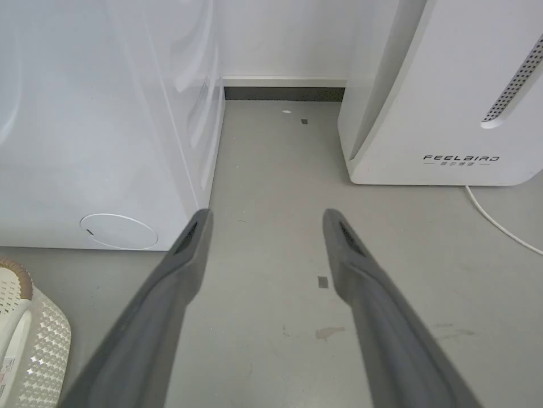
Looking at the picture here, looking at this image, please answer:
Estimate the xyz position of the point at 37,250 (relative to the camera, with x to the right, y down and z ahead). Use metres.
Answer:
(-0.431, 0.085, 0.487)

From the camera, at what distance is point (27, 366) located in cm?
28.2

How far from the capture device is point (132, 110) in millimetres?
249

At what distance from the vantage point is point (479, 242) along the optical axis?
53.1cm

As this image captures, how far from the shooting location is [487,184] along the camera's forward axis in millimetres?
591

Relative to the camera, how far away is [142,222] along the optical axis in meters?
0.40

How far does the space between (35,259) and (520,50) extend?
0.81 m

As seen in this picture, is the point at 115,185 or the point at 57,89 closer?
the point at 57,89

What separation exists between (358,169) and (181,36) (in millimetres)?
388

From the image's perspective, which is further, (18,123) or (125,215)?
(125,215)

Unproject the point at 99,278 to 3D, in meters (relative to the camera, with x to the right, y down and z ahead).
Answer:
(-0.297, 0.128, 0.467)

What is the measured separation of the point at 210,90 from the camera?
0.56 meters

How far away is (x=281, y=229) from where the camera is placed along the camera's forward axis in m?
0.54

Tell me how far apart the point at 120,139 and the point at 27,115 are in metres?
0.09

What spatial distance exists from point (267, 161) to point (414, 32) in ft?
1.23

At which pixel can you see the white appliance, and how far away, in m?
[438, 84], 0.398 m

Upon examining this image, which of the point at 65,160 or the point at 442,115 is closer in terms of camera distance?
the point at 65,160

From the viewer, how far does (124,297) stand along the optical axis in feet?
1.48
